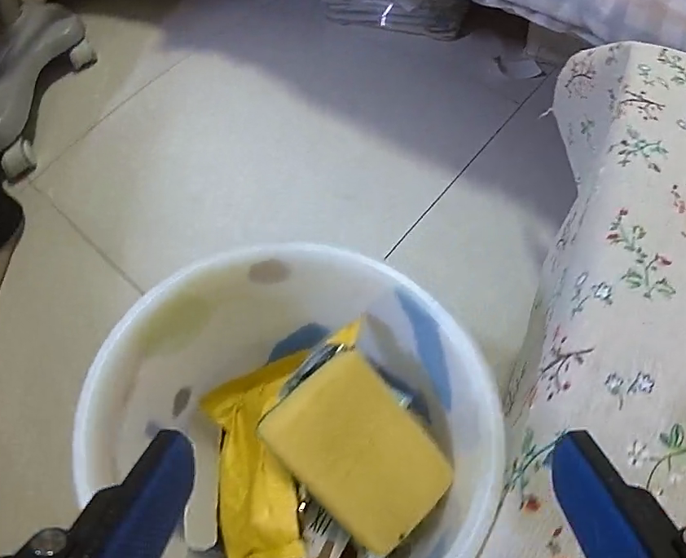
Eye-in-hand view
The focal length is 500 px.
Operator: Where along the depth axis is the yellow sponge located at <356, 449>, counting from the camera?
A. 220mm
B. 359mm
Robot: A
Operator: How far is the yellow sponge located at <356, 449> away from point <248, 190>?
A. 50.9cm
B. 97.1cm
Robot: A
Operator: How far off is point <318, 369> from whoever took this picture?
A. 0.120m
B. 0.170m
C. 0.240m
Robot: C
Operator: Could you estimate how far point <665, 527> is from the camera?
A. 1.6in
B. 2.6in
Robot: B
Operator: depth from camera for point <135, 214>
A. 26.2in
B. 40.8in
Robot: A
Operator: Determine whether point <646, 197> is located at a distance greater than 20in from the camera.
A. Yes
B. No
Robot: B
